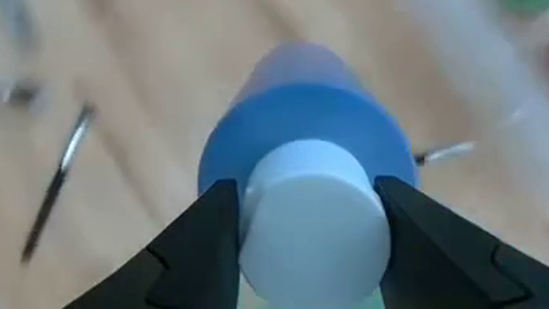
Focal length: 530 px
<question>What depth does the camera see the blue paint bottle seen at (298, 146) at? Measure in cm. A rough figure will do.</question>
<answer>11 cm.</answer>
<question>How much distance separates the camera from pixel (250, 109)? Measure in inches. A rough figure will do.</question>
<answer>5 in.</answer>
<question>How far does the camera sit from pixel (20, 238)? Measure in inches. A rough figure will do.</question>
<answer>17 in.</answer>
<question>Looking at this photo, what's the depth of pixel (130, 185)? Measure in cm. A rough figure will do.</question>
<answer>42 cm.</answer>
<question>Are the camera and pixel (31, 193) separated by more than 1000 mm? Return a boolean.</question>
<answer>False</answer>
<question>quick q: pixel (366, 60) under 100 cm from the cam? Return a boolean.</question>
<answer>True</answer>
